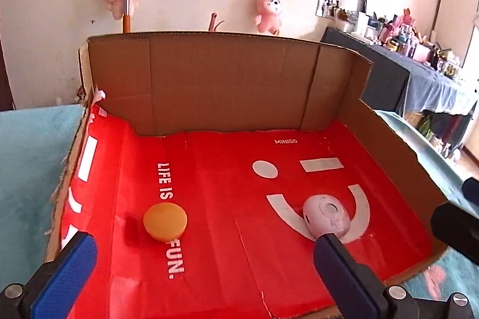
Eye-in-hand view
I'd like to know the width of the round orange disc.
A. 18 millimetres
B. 38 millimetres
-> B
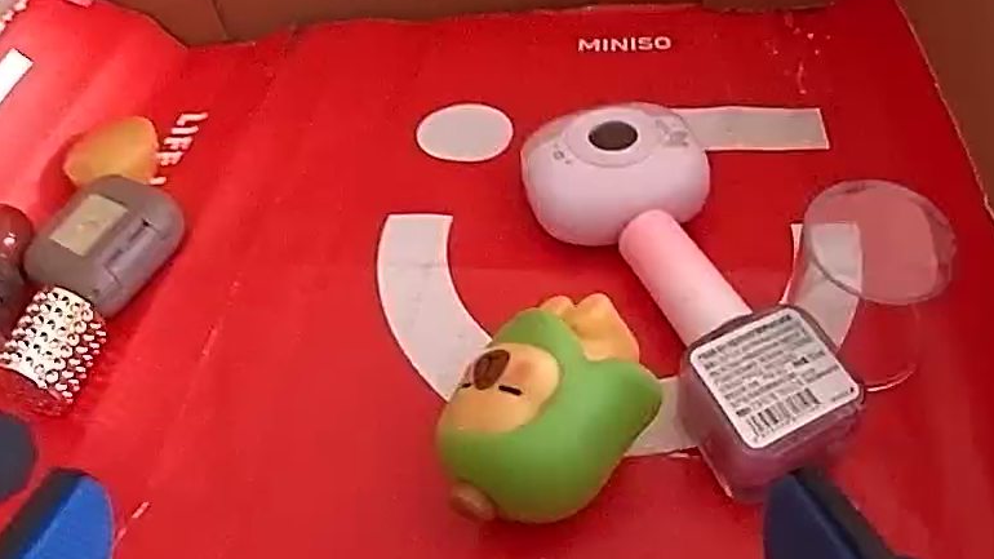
I'd like to know the width of the green capybara toy near <558, 396>.
A. 161 millimetres
B. 75 millimetres
C. 346 millimetres
D. 35 millimetres
-> D
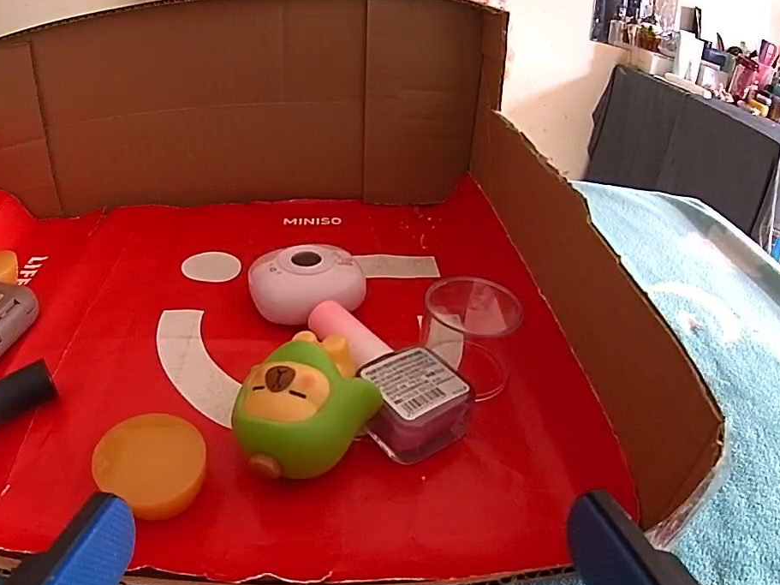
I'd like to know the width of the green toy near <296, 411>.
A. 58 millimetres
B. 40 millimetres
C. 18 millimetres
D. 27 millimetres
-> B
